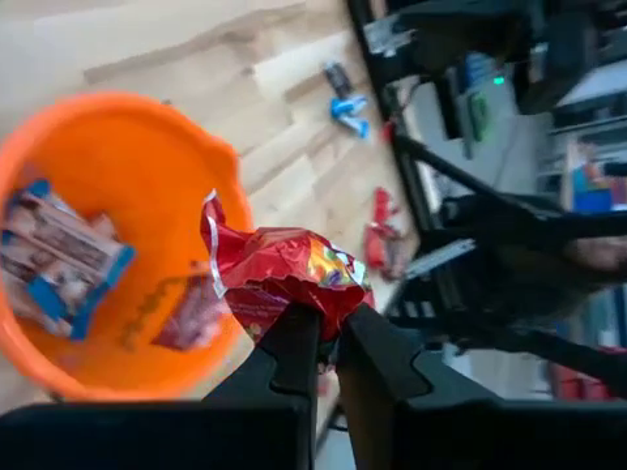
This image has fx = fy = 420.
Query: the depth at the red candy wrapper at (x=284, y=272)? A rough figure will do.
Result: 10 cm
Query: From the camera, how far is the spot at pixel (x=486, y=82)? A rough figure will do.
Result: 118 cm
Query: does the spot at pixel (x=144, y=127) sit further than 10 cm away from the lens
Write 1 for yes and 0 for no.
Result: 1
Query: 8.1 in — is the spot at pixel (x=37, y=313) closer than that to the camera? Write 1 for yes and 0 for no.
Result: 0
